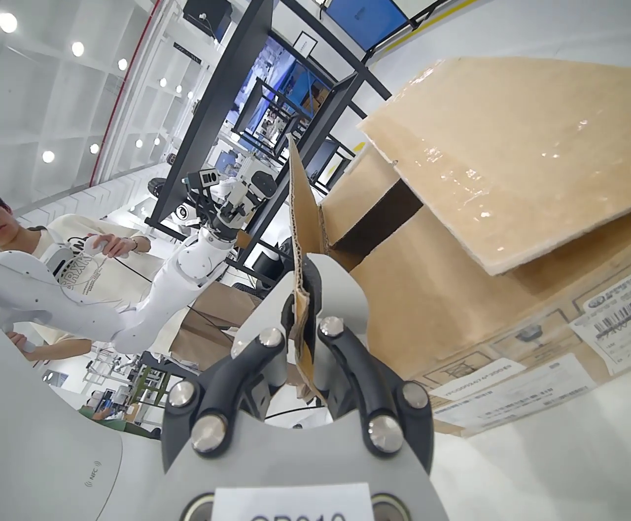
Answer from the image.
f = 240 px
Q: Which is further off, point <468, 444> or point <431, 368>?
A: point <468, 444>
Q: Which is further off, point <464, 487> or point <64, 322>?
A: point <64, 322>
Q: Which is further off, point <372, 363> or point <529, 89>?
A: point <529, 89>
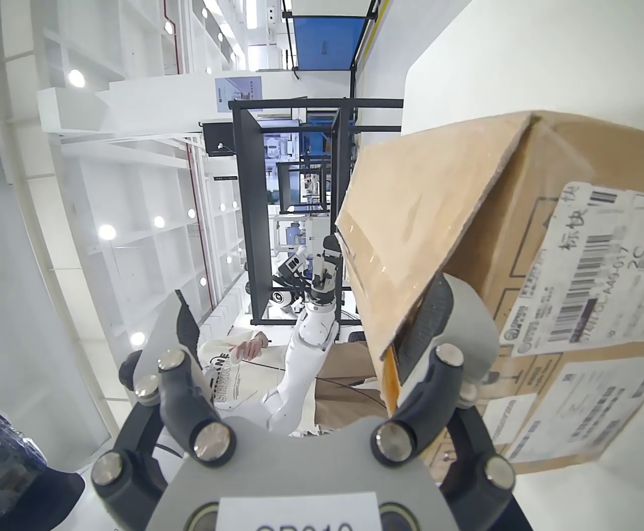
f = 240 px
Q: Which is further off, point <527, 79> or point <289, 83>?
A: point <289, 83>
Q: Which is further off, point <556, 401> or point <255, 174>?
A: point <255, 174>
Q: Which is further off, point <417, 514> or point <182, 45>?
A: point <182, 45>
